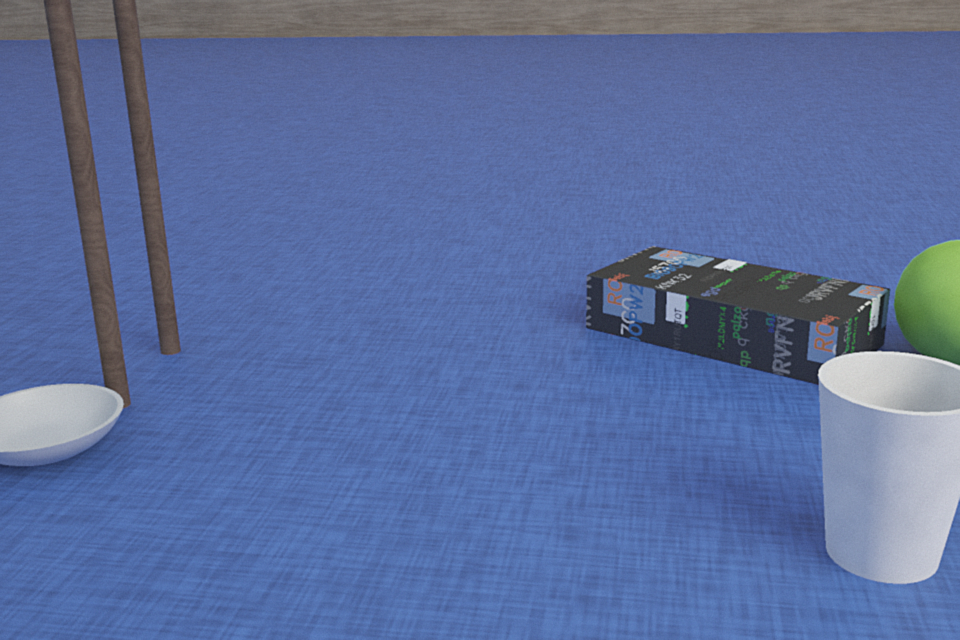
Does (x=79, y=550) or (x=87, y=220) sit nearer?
(x=79, y=550)

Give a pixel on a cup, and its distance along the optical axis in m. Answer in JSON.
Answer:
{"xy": [889, 462], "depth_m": 0.418}

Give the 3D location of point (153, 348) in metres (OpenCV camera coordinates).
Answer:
(-0.226, 0.020, 0.725)

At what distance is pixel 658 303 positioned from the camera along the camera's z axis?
696 millimetres

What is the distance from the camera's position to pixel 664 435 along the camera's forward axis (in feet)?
1.901

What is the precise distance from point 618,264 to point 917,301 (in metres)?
0.202

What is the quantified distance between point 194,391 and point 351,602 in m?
0.258

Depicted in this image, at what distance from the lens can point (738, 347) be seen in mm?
666

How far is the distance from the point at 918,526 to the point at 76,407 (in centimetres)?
45.4

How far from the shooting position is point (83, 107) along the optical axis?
0.573m

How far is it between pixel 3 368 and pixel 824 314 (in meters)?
0.532

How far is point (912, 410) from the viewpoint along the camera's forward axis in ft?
1.528

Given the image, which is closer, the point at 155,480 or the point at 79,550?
the point at 79,550

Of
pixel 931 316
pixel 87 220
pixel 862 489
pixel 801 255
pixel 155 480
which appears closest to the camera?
pixel 862 489

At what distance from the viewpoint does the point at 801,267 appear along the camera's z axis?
2.839 ft

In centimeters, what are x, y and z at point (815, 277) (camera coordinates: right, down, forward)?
(22.7, -2.9, 70.8)

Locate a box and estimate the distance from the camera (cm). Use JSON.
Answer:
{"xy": [736, 311], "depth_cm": 66.0}

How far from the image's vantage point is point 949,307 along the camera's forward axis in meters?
0.625

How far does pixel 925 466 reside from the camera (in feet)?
1.364
